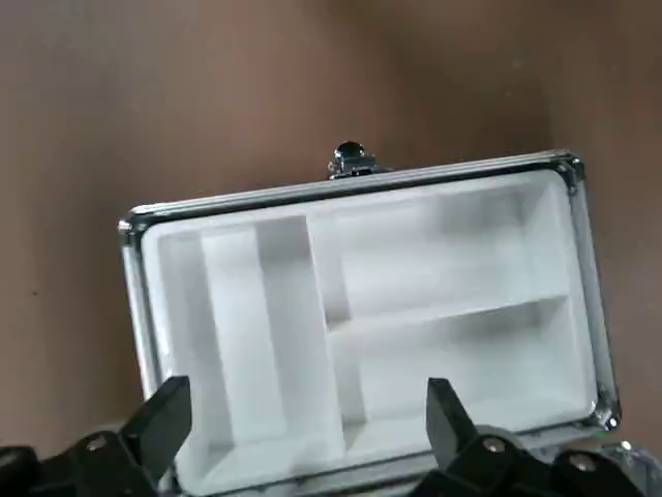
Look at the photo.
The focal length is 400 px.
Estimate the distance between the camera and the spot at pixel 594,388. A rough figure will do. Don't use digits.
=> Nine inches
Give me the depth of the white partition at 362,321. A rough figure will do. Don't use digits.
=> Nine inches
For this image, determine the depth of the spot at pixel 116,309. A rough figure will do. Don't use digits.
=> Twelve inches
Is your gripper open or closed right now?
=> Your gripper is open.
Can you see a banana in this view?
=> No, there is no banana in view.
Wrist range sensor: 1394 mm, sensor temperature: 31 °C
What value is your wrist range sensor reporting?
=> 1394 mm
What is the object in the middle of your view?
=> A white compartment case with a silver rim
